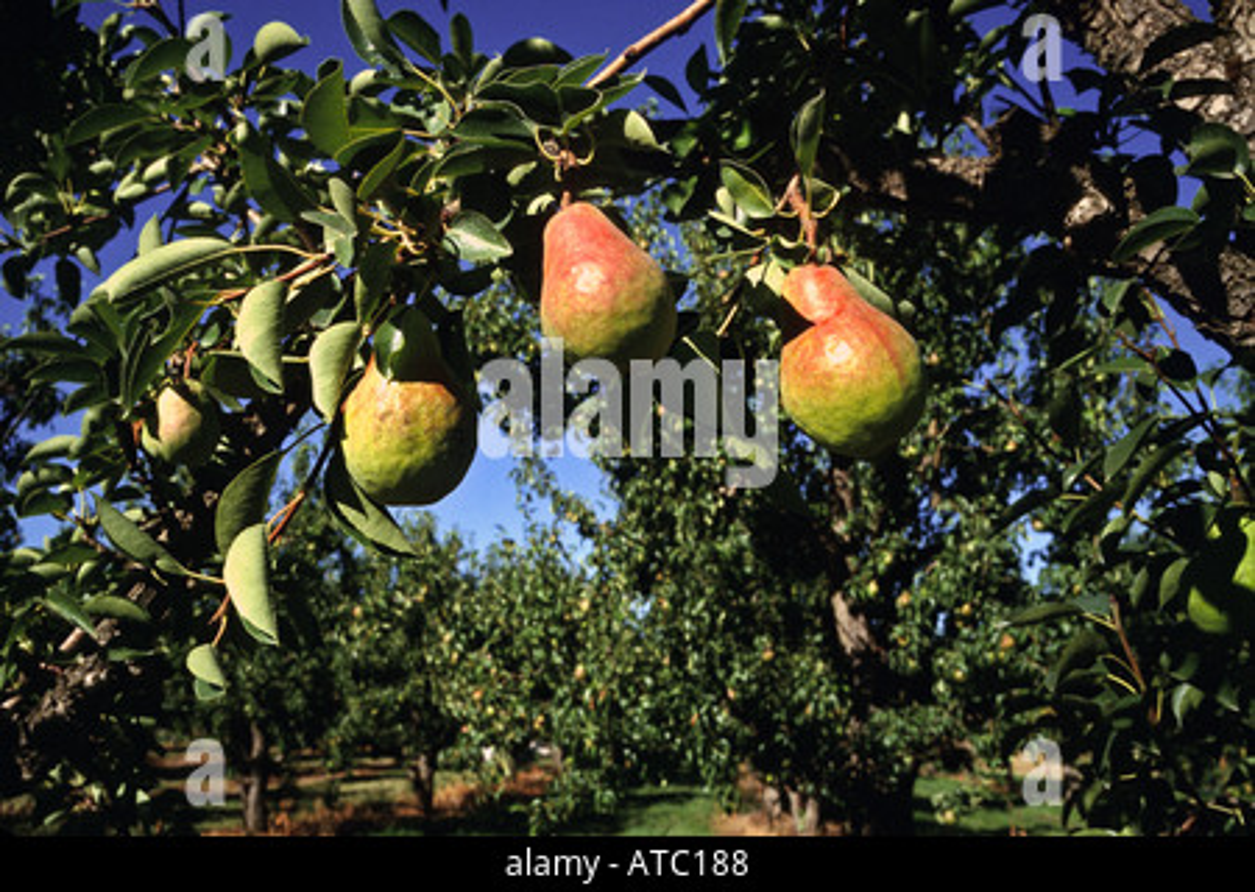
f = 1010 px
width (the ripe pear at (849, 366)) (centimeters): 6.6
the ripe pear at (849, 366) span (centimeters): 9.4
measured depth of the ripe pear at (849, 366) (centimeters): 47.1
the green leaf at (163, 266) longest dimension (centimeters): 6.9
